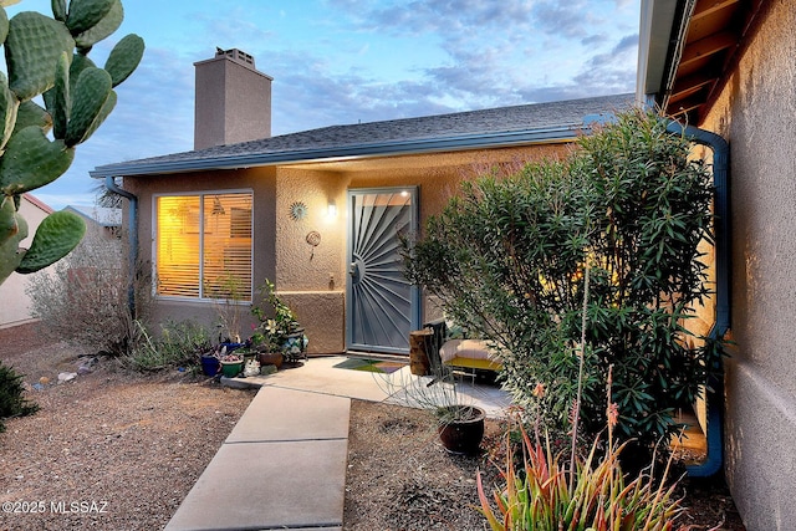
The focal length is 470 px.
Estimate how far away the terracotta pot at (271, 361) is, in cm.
624.6
